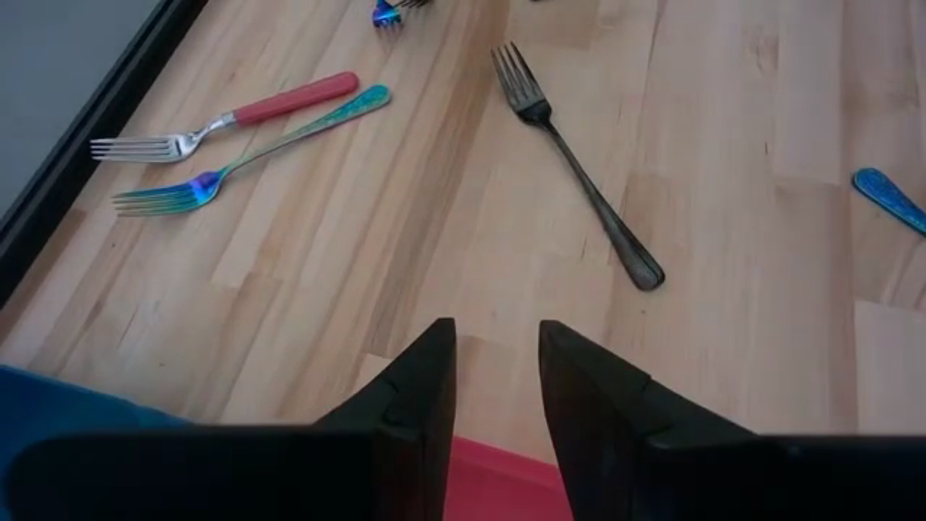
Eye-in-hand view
If a loop walks image rows from top to bottom, which of the dark grey fork @ (525, 96) or the patterned blue handle @ (873, 183) does it hit first?
=> The dark grey fork
If a marble started at the patterned blue handle @ (873, 183) and rolled straight toward the right edge of the photo, would it cross the photo's centre line?
=> No
In image pixels, stepping by dx = x of the dark grey fork @ (525, 96) minus x of the red-handled fork @ (162, 149) moves you which way, right or left?
=> Right
Which side should I shove the red-handled fork @ (162, 149) from, right or left, so it slides out of the frame across the more distant side edge?
=> Left
Suppose the dark grey fork @ (525, 96) and the patterned blue handle @ (873, 183) swapped positions. From the camera's view, which side of the dark grey fork @ (525, 96) would the patterned blue handle @ (873, 183) sit on, right or left?
=> Left
Relative to the blue-handled utensil @ (188, 196), is a rightward gripper move in the camera view a move toward or away from it?
=> Away from
